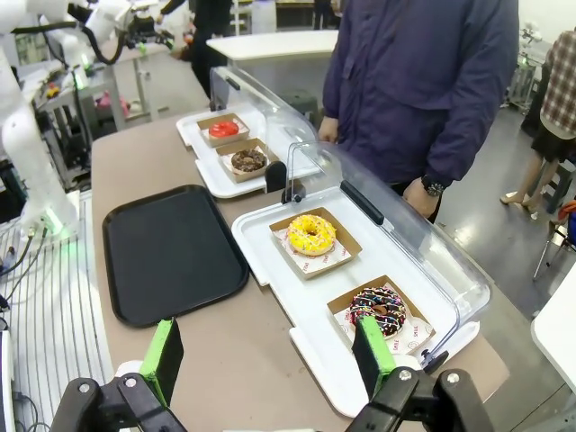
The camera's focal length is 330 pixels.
Width-wise, the yellow donut seen at [310, 233] comes in at 8.8 centimeters.
The estimated width of the chocolate donut seen at [247, 161] is 8.8 centimeters.
Of the yellow donut seen at [310, 233] and the chocolate donut seen at [247, 161], the more distant from the viewpoint is the chocolate donut.
Of the dark sprinkled donut seen at [391, 321] and the cardboard holder seen at [345, 238], nearest the camera position is the dark sprinkled donut.
